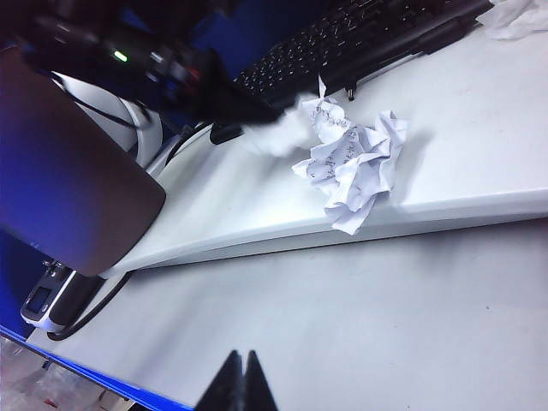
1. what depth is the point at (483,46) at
about 293 mm
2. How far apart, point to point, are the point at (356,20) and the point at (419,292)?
about 320 mm
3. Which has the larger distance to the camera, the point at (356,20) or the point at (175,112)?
the point at (356,20)
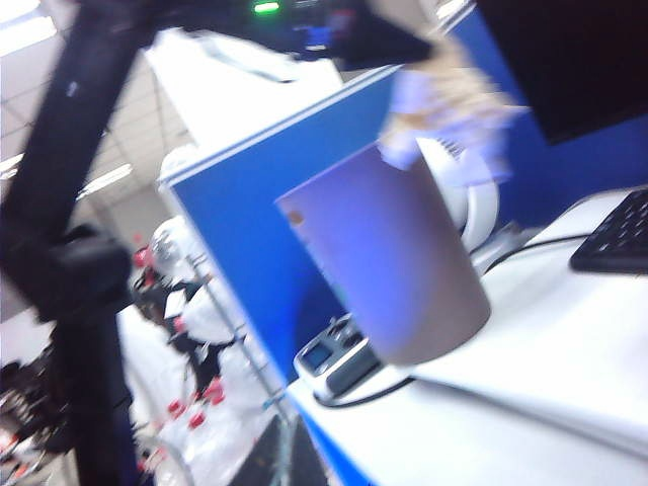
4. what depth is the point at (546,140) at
about 642 mm
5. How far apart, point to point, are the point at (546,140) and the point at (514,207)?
about 353 mm
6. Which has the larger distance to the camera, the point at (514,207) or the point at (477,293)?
the point at (514,207)
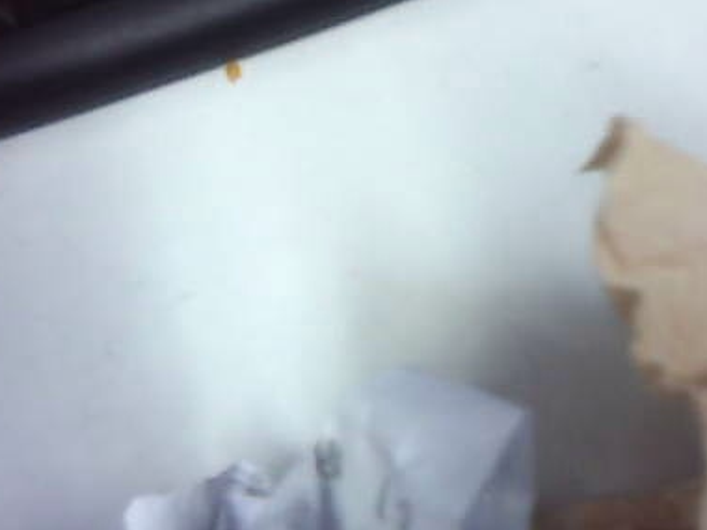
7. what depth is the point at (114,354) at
about 160 mm
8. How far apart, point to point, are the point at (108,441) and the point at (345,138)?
about 70 mm
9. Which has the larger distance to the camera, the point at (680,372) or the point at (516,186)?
the point at (516,186)
